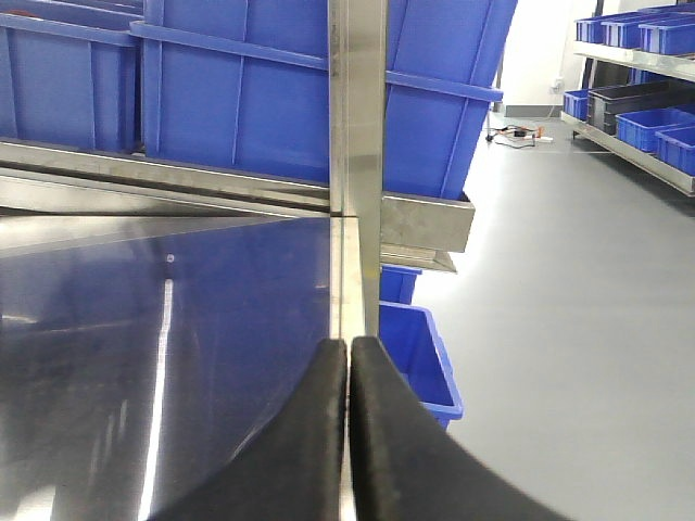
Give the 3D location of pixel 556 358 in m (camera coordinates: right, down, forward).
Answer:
(0.674, 0.374, 1.746)

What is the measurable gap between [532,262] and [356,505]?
7.982 ft

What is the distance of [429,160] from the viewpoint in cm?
74.5

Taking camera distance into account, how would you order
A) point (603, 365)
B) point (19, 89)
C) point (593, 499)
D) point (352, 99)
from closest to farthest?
point (352, 99), point (19, 89), point (593, 499), point (603, 365)

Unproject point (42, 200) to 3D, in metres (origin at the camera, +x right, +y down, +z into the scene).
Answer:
(-0.378, -0.054, 0.670)

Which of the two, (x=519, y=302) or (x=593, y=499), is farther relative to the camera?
(x=519, y=302)

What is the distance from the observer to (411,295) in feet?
4.754

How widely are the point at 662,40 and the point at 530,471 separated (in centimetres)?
287.3

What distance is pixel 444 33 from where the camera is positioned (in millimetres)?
679

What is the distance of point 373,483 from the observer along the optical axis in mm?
73

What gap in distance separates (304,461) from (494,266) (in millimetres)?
2389

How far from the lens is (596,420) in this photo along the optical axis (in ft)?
4.864

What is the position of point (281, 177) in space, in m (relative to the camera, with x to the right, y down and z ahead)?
(-0.087, -0.087, 0.708)

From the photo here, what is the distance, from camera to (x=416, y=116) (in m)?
0.718

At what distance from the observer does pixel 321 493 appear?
0.063 metres

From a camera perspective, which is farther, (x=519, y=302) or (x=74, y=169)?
(x=519, y=302)

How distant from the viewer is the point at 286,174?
74.4cm

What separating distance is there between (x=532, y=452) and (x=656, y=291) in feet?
3.707

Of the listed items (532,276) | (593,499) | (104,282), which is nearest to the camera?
(104,282)

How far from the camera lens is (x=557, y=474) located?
1304mm

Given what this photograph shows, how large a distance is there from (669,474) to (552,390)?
37.1 centimetres

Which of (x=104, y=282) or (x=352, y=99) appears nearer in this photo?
(x=104, y=282)

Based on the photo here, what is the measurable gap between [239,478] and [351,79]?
22.85 inches
